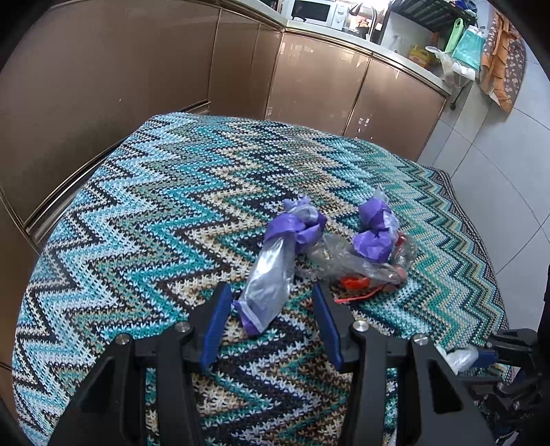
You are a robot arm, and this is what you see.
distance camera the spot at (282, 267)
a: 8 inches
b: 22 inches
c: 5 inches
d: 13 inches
c
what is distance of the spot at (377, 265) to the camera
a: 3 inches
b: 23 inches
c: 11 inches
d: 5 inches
d
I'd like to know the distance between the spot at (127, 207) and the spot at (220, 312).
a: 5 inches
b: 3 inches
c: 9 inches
a
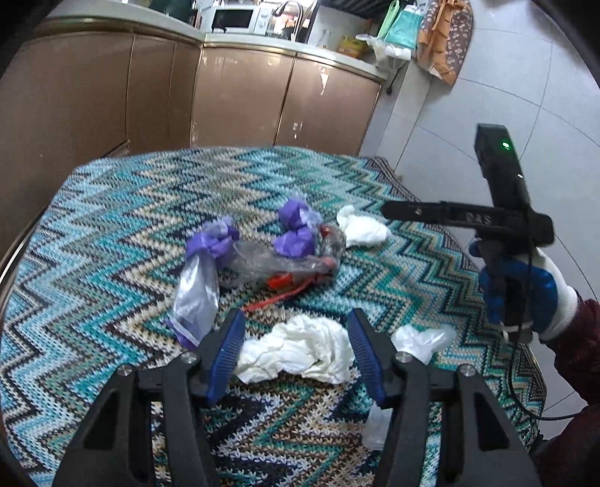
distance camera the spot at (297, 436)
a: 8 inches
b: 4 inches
b
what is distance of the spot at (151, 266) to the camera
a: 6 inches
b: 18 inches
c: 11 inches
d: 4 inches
a
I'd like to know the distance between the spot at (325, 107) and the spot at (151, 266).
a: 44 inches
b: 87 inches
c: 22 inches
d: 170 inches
a
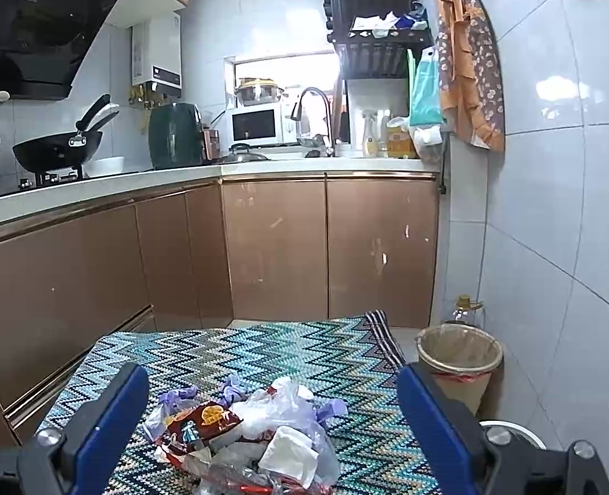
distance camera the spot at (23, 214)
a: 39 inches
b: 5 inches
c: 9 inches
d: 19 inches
d
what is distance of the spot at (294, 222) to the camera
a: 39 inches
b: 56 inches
b
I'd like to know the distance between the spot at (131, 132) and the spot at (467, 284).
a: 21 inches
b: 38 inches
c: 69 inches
c
